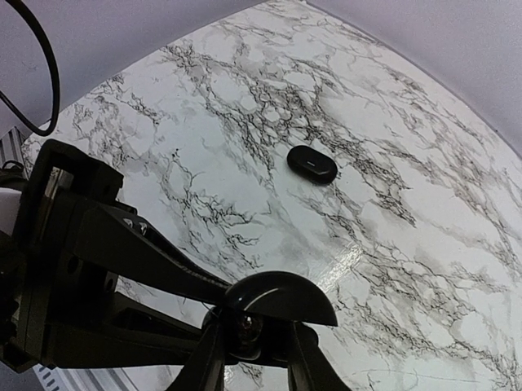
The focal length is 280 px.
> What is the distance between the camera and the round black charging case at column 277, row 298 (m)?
0.092
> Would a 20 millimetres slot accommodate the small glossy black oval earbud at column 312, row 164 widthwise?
no
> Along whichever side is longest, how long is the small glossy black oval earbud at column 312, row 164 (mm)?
67
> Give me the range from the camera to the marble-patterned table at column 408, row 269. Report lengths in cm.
30.1
